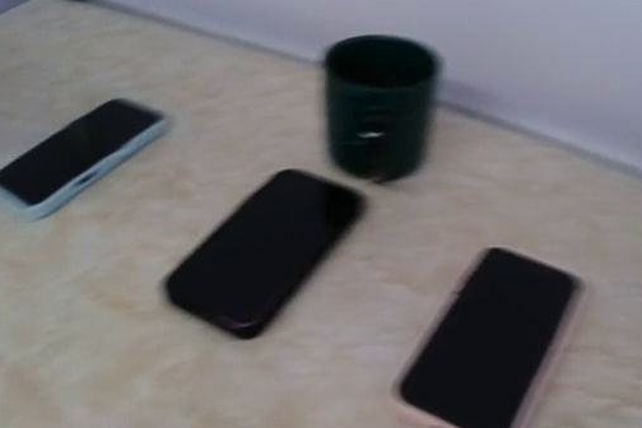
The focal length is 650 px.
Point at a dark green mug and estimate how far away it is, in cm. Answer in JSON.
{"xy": [398, 75], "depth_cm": 50.2}
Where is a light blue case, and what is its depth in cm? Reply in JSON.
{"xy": [32, 212], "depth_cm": 44.9}
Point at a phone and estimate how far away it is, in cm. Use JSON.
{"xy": [250, 266], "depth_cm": 41.8}
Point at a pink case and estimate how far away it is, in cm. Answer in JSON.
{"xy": [542, 378], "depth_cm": 36.9}
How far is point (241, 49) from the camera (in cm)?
65.0
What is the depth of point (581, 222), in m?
0.485
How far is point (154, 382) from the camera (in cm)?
36.4
